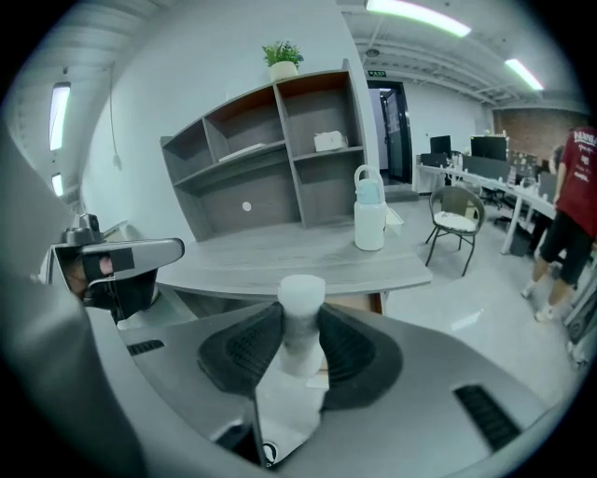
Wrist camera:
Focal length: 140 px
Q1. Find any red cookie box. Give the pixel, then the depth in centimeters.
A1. I can't tell, because I don't see any red cookie box.

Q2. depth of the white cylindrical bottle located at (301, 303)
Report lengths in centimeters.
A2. It's roughly 10.1cm from the lens.

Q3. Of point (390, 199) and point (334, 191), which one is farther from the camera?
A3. Point (390, 199), by depth.

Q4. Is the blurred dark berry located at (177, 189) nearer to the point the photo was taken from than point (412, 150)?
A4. This photo doesn't show any blurred dark berry.

